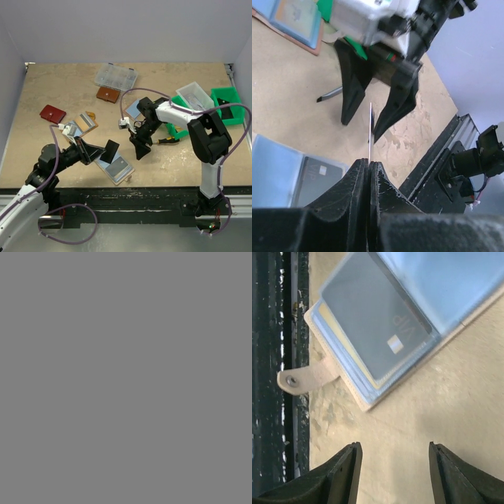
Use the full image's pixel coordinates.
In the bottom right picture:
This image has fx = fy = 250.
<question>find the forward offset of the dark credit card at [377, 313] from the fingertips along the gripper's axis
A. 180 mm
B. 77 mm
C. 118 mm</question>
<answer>B</answer>
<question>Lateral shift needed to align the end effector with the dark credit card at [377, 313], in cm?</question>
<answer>Left 1.3 cm.</answer>
